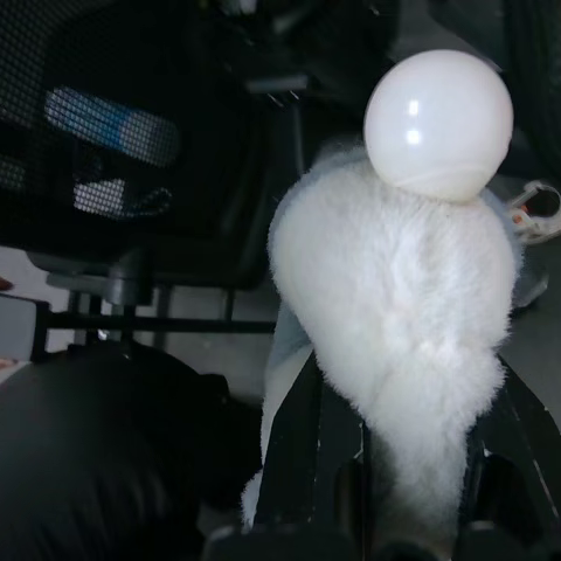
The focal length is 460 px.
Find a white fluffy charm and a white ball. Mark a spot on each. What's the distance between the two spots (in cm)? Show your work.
White fluffy charm: at (408, 293), depth: about 6.5 cm
White ball: at (437, 123), depth: about 6.5 cm
Gap in the image plane: about 2.4 cm
Depth gap = 6.5 - 6.5 = 0.0 cm
Straight-line distance = sqrt(gap in the image plane^2 + depth gap^2) = sqrt(2.4^2 + 0.0^2) = 2.4 cm
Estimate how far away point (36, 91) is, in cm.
42.0
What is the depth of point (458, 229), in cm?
6.8
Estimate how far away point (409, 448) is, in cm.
6.5
